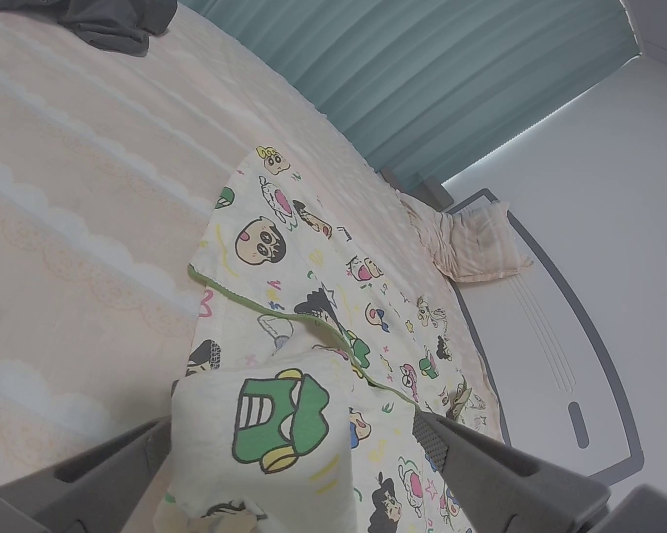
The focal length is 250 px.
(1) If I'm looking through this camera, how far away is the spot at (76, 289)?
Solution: 3.0 inches
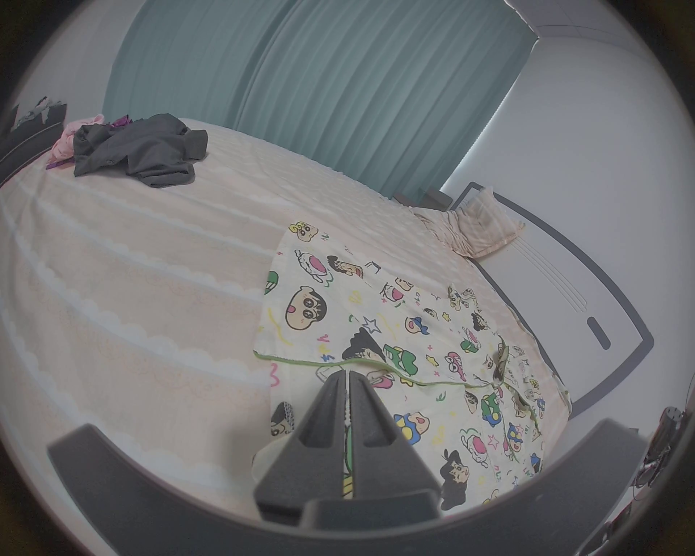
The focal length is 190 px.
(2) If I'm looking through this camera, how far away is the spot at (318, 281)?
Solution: 9.0 inches
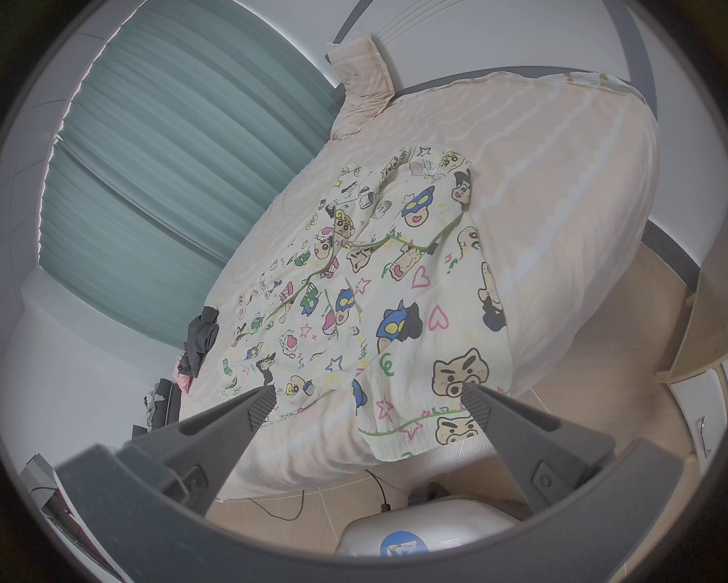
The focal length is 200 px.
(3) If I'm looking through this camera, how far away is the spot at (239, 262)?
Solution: 38.0 inches
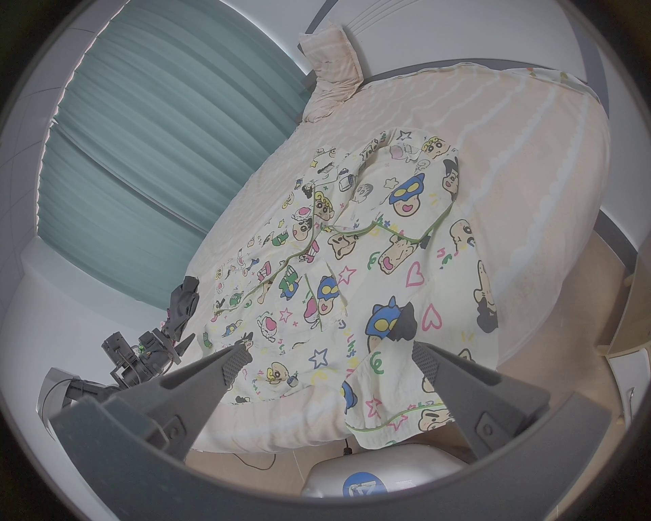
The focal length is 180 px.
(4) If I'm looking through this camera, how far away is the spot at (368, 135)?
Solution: 13.9 inches
